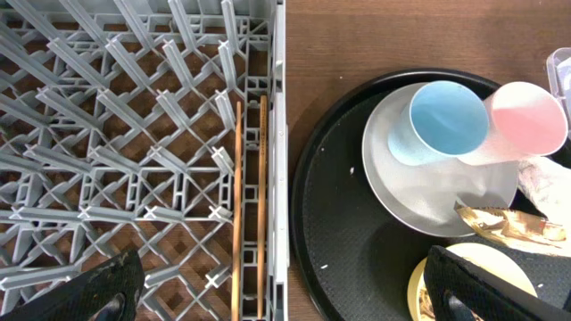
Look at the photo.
Query: Straight-line from the fingertips, is the blue cup at (x=439, y=130) further than 40 centimeters away? (yes/no)
Result: no
Query: In which direction, left or right, would the pink cup at (x=528, y=119) need to slide to be horizontally centred in this wrist-camera image?
Result: left
Query: In terms of the image's left and right, which way does the pink cup at (x=528, y=119) go to reach the large round black plastic tray at (x=359, y=252)?
Result: left
Query: Along the gripper's pointing axis, does a displacement of 50 centimeters bring the fingertips beyond the plane level with the pale round plate at (x=417, y=191)? (yes/no)
Result: yes
Query: In the photo, does the pale round plate at (x=417, y=191) need to be moved right or left to come in line with the stationary gripper?
Result: left
